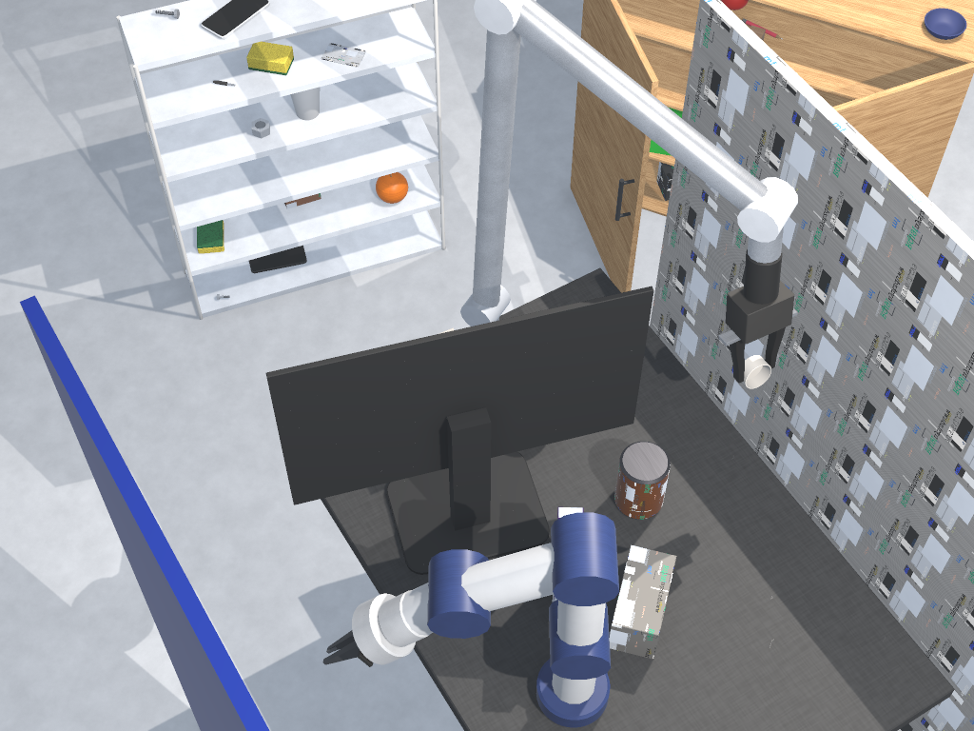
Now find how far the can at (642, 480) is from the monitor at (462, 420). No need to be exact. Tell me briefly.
They're about 1 ft apart.
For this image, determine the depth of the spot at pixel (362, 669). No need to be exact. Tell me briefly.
Roughly 10 ft from the viewpoint.
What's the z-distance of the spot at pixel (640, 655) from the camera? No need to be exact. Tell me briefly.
Looks like 7 ft.
